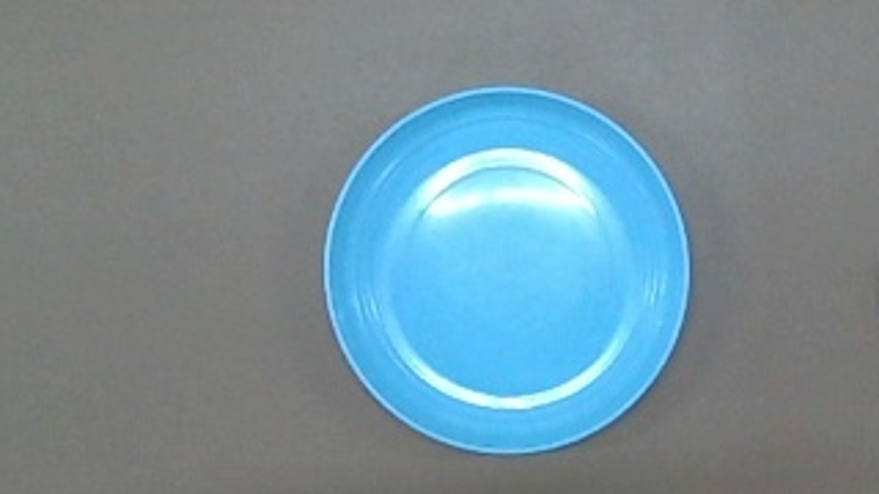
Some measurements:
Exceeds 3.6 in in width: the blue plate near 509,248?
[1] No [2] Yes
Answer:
2
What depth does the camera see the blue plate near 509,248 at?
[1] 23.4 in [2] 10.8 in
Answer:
1
